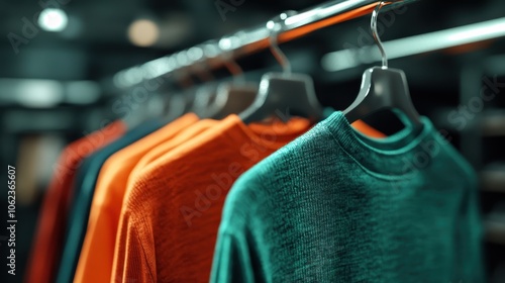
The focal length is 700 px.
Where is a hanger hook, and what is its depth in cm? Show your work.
Position in the image: (274, 39)
Edges: (277, 16), (284, 73)
Span in pixels = √((284 − 277)² + (73 − 16)²) = 57 px
Physical span ≈ 9.0 cm
Distance from the camera = focal length × physical span ÷ span in pixels = 700 × 9.0 ÷ 57 = 110.5 cm
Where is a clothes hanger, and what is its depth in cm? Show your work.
Position in the image: (283, 88)
Edges: (279, 16), (285, 120)
Span in pixels = √((285 − 279)² + (120 − 16)²) = 104 px
Physical span ≈ 16.4 cm
Distance from the camera = focal length × physical span ÷ span in pixels = 700 × 16.4 ÷ 104 = 110.4 cm
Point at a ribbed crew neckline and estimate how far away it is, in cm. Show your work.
Position in the image: (383, 149)
Edges: (320, 125), (432, 157)
Span in pixels = √((432 − 320)² + (157 − 125)²) = 116 px
Physical span ≈ 16.5 cm
Distance from the camera = focal length × physical span ÷ span in pixels = 700 × 16.5 ÷ 116 = 99.6 cm
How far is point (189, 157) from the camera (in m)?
1.029
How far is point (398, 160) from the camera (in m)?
1.004
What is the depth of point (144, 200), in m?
0.977
